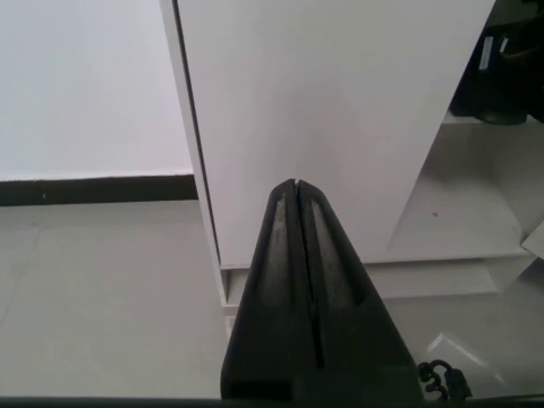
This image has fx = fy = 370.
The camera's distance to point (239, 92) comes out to twenty-five centimetres.
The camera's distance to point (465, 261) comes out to fifty-four centimetres.
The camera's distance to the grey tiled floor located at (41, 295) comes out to fifty centimetres.
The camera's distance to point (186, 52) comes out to twenty-three centimetres.
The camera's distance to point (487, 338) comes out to forty-nine centimetres.
